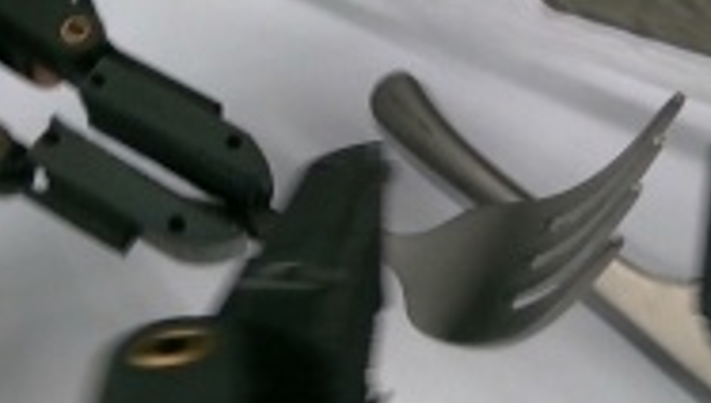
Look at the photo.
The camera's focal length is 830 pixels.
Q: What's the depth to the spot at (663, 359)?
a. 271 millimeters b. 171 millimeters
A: b
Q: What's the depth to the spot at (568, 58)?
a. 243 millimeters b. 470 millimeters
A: a
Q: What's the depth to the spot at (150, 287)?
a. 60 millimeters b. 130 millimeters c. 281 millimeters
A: c
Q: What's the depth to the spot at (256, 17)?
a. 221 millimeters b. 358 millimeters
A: b
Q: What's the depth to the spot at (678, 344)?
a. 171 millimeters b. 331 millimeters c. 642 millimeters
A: a
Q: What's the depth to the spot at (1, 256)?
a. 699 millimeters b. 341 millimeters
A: b
